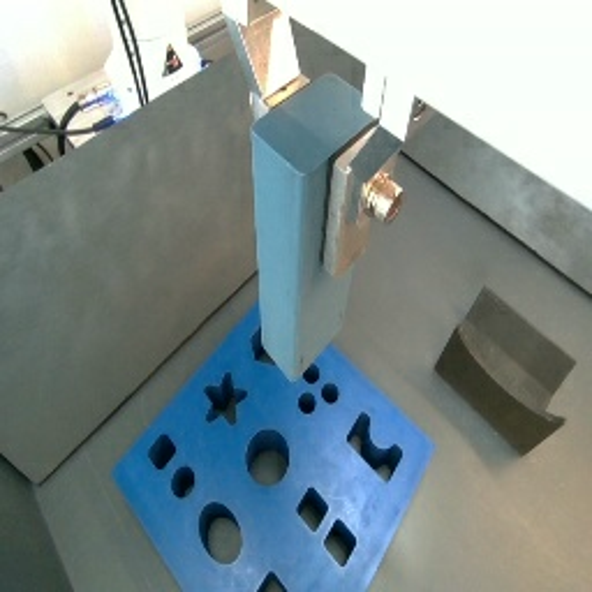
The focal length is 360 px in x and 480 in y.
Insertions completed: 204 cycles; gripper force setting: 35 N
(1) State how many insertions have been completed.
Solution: 204 cycles
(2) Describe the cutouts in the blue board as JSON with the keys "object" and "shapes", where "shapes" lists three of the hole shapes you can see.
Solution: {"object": "blue board", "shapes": ["star", "circle", "square"]}
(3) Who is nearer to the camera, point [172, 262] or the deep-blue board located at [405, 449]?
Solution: the deep-blue board located at [405, 449]
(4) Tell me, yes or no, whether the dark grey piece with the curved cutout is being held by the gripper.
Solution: No
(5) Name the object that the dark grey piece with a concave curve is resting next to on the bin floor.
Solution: The blue board with holes
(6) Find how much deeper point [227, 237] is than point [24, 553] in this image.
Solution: approx. 166 millimeters
